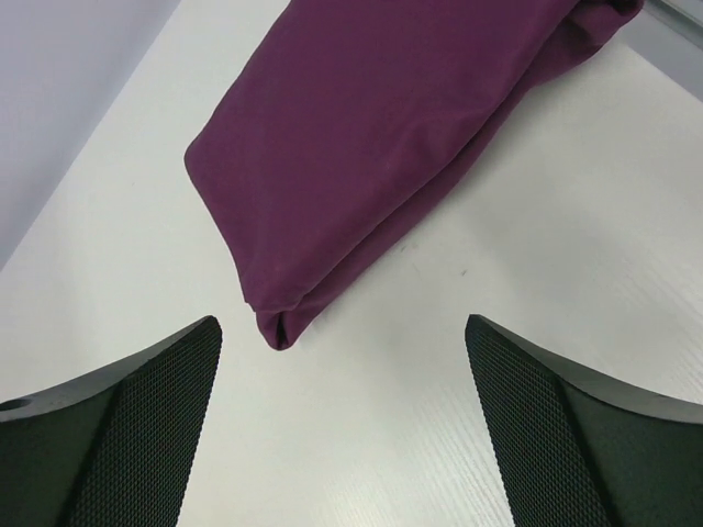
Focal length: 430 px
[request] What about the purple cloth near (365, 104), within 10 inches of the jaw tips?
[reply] yes
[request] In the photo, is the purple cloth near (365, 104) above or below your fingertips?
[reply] above
